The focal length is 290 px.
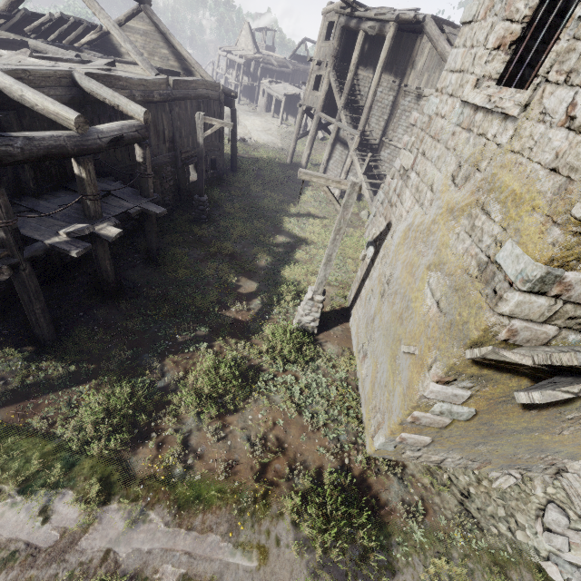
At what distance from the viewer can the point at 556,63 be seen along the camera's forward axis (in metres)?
3.71

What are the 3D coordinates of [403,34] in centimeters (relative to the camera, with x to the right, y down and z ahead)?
(660, -1493, 1697)

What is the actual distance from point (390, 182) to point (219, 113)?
11008 millimetres

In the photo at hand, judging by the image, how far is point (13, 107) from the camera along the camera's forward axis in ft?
24.5

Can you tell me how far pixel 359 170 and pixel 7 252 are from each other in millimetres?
17669

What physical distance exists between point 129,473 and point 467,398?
6.69 m

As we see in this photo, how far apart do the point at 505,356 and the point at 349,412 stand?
4732 mm

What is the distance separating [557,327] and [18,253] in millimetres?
10125

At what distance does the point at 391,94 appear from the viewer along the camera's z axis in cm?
1830

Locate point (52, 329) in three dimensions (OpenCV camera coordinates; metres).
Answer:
(-6.44, 1.04, 7.85)

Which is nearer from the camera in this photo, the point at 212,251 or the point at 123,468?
the point at 123,468

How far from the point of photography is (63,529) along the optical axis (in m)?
5.01

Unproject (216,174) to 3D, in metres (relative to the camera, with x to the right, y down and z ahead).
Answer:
(-4.77, -7.46, 18.72)

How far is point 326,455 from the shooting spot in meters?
6.74

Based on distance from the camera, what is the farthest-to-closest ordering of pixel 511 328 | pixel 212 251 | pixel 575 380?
pixel 212 251, pixel 511 328, pixel 575 380

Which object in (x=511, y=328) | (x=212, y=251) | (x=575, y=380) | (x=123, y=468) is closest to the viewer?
(x=575, y=380)

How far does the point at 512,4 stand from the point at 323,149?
87.3ft

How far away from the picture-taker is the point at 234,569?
4957 mm

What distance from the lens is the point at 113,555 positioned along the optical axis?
4875mm

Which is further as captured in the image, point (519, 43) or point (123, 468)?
point (123, 468)

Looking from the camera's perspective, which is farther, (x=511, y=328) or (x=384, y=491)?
(x=384, y=491)

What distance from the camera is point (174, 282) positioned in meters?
10.9

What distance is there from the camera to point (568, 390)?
2.91 m
